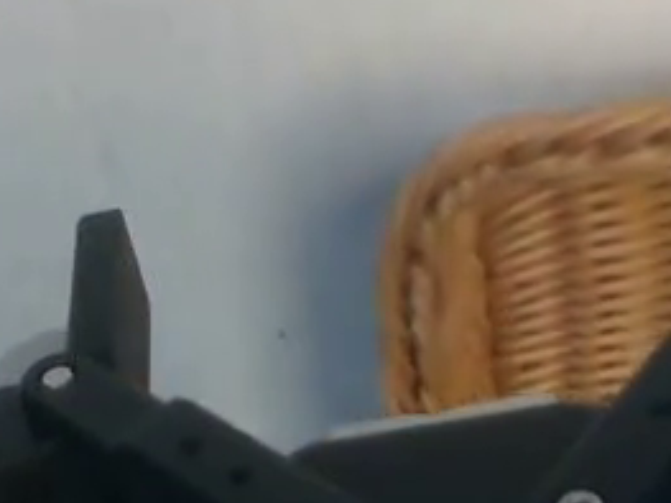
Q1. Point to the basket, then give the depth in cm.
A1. [616, 274], 42.8 cm

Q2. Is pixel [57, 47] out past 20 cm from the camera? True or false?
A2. True

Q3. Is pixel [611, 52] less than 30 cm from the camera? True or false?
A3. False

